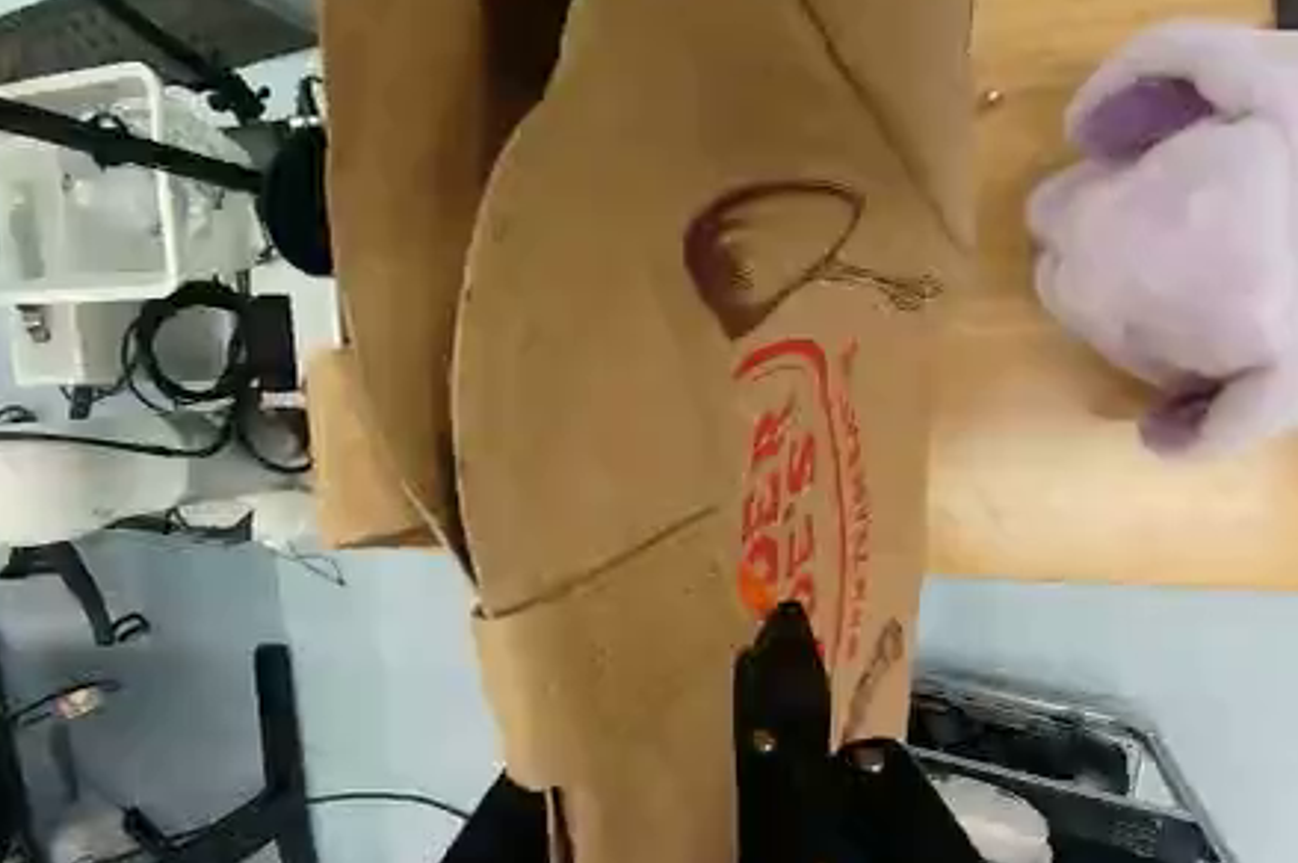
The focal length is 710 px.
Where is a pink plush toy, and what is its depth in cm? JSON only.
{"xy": [1219, 232], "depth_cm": 28.1}
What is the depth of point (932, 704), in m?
1.15
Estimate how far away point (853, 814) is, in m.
0.12
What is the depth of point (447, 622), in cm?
151.4
